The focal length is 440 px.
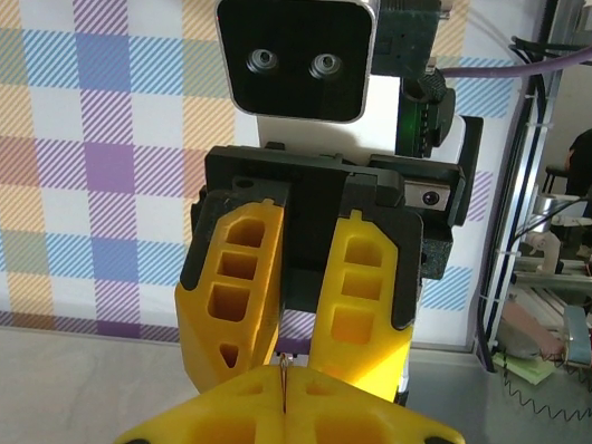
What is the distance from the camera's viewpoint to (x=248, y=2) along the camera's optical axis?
0.356 ft

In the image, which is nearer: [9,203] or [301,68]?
[301,68]

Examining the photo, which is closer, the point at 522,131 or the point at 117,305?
the point at 522,131

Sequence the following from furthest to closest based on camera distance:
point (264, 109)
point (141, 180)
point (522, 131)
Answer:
point (141, 180)
point (522, 131)
point (264, 109)

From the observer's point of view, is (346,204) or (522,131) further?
(522,131)

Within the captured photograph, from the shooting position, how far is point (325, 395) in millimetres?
77

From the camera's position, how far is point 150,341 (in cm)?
78.2

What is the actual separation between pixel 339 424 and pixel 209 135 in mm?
711

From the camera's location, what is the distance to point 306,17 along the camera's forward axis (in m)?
0.11

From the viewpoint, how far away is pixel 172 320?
853 millimetres

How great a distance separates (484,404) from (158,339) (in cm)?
59.8

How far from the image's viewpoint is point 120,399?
0.63 metres

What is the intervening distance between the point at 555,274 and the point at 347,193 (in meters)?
1.25

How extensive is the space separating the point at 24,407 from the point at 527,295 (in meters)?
1.08

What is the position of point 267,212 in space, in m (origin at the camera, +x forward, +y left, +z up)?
(0.136, 0.009, 0.003)

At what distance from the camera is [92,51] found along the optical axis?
2.306ft

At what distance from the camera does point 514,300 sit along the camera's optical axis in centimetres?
105.8

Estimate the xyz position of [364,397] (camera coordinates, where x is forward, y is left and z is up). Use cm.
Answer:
(7.5, -1.2, -3.0)

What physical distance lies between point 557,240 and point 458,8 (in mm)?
788

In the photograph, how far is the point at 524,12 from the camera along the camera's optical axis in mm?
670

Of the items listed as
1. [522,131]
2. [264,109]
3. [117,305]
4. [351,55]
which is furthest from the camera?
[117,305]

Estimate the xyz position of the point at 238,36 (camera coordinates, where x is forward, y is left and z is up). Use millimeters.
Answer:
(117, 15, 50)

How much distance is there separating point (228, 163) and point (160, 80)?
63.2 centimetres
